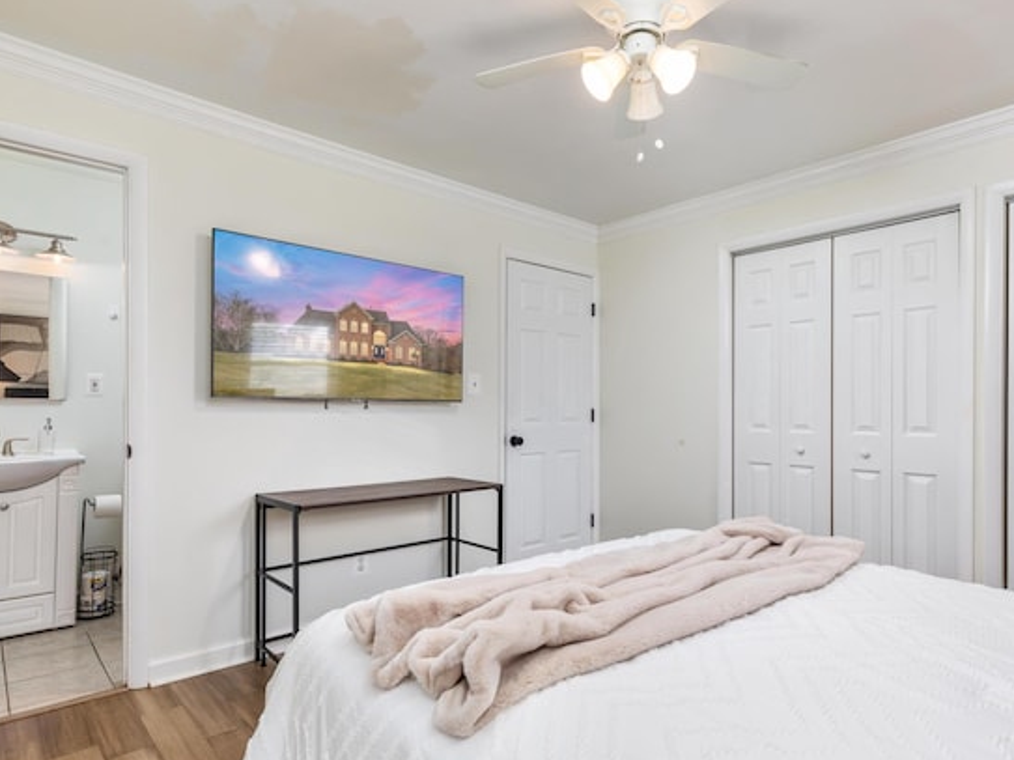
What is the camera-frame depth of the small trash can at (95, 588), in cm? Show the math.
Edges: (101, 548), (95, 618)
Real size across the view ≈ 37.5 cm
Apparent size = √((101 - 95)² + (618 - 548)²) = 70 px
Focal length ≈ 620 px
Distance = focal length × real size / apparent size = 620 × 37.5 / 70 = 332.1 cm
